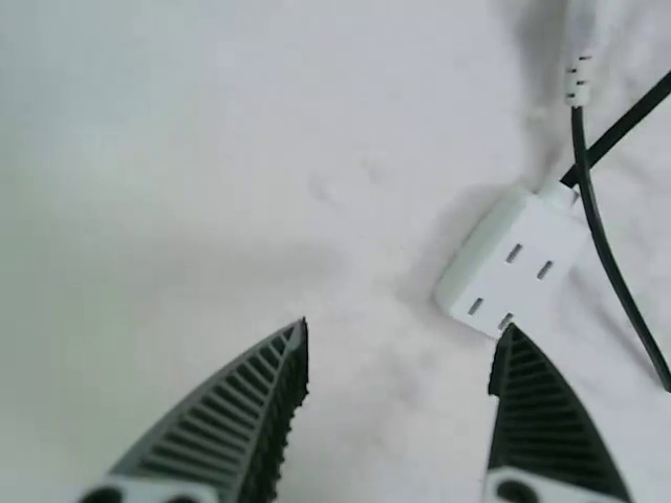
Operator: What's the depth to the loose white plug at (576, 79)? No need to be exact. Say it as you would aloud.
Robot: fourteen centimetres
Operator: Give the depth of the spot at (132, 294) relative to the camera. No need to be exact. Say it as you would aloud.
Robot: nineteen centimetres
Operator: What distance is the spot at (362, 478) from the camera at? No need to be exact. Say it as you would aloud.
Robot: twenty-one centimetres
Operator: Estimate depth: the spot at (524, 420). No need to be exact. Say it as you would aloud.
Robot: nine centimetres
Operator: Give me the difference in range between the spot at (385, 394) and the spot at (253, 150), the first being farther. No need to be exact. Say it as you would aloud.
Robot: three centimetres
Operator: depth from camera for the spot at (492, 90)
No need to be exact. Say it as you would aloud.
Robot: fifteen centimetres
